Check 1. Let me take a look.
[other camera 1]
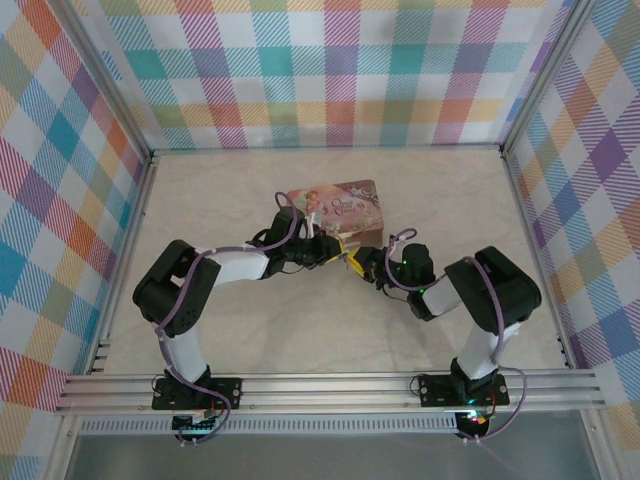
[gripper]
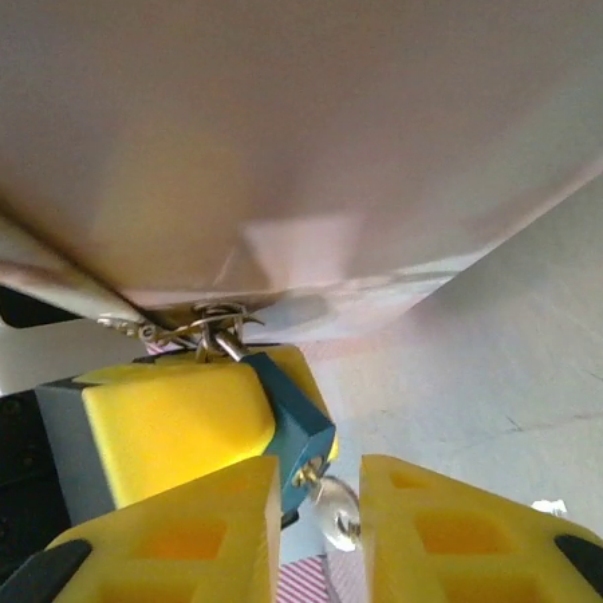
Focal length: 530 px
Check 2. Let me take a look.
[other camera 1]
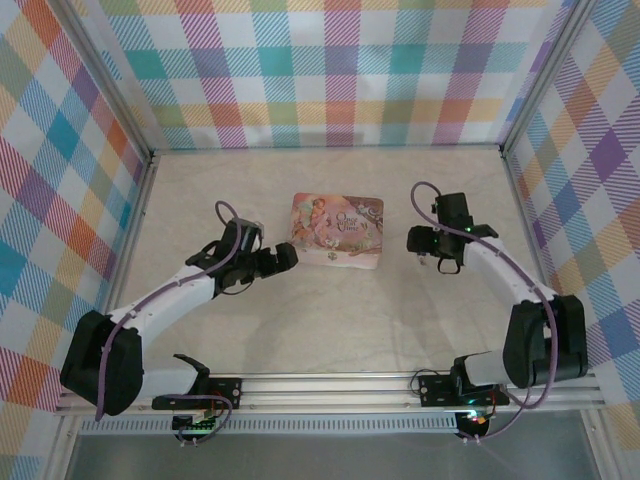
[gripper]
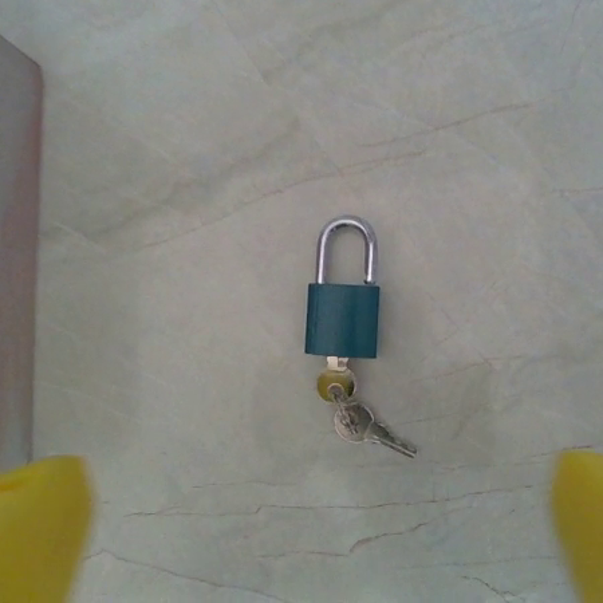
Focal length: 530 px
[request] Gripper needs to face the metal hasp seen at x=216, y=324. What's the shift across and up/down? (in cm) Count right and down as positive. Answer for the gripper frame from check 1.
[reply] -2.3, -1.2
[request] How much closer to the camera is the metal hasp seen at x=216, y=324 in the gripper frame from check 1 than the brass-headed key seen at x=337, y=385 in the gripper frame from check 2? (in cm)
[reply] 6.1
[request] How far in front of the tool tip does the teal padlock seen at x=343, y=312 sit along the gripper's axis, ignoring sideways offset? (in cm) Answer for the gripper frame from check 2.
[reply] 8.5
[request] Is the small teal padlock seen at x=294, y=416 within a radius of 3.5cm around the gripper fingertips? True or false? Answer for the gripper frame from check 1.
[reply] true
